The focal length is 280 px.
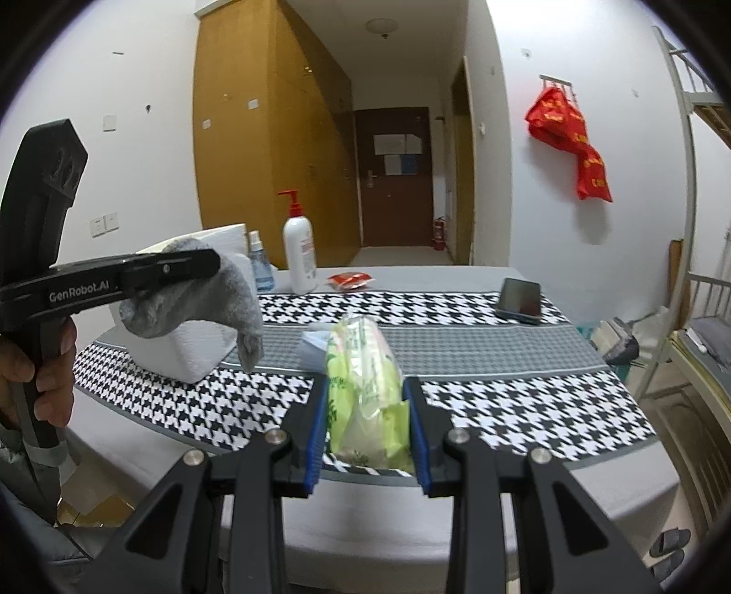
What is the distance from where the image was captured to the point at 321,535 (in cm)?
14.2

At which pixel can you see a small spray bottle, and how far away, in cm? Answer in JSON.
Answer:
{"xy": [261, 267], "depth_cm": 55.4}

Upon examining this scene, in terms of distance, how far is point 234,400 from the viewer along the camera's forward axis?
0.270 m

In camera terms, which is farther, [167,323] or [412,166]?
[412,166]

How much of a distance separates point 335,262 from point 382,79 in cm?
281.7

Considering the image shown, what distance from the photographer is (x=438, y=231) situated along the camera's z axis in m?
3.646

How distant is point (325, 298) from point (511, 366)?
341mm

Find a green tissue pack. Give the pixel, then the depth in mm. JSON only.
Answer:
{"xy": [365, 365], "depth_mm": 119}

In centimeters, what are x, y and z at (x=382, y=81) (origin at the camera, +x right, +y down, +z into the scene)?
(22.5, -321.6, 292.9)

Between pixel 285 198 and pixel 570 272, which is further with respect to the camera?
pixel 285 198

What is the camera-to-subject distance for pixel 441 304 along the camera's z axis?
1.475 ft

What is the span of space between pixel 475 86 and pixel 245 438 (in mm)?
2199

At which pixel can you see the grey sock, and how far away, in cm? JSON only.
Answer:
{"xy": [196, 302], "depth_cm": 16.6}

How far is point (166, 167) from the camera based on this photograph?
1.155 m

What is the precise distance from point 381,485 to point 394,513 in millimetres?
26

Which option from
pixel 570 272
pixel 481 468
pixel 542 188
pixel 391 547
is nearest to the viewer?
pixel 481 468

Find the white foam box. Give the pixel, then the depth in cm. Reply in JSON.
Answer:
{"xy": [191, 351], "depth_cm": 28.0}

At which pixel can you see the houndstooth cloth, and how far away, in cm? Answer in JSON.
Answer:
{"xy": [502, 401], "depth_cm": 24.3}

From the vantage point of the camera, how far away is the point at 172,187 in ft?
4.072

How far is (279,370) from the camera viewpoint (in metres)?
0.318

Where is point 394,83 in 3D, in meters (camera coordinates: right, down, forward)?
(0.402, -3.158, 2.925)

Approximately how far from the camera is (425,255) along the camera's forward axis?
11.567 feet
